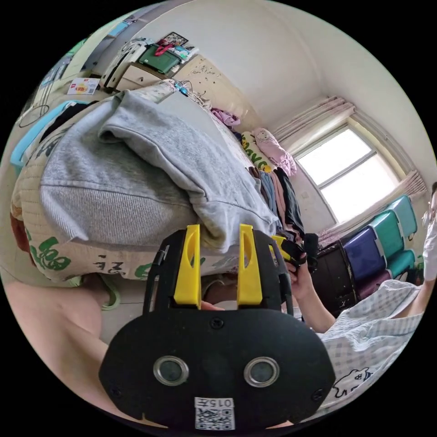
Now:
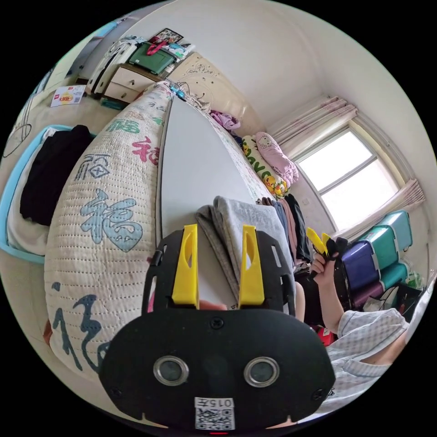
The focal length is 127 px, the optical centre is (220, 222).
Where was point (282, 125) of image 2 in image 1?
[282, 124]
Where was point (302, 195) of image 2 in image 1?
[300, 189]
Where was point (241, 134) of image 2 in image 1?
[241, 130]
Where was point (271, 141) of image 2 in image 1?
[268, 135]
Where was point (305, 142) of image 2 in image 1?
[303, 139]
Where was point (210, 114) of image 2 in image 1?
[211, 111]
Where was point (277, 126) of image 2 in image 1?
[277, 125]
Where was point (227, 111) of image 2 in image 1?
[229, 110]
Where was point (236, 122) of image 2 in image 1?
[236, 119]
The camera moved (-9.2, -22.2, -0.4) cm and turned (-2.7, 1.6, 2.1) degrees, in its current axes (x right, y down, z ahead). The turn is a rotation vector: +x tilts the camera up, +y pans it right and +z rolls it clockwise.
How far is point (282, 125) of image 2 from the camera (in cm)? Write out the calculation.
Same point in image 1: (282, 124)
Lens distortion: too large to triangulate
Estimated depth ≈ 184.9 cm
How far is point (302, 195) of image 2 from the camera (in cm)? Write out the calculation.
Same point in image 1: (300, 189)
Lens distortion: too large to triangulate
Estimated depth ≈ 172.8 cm
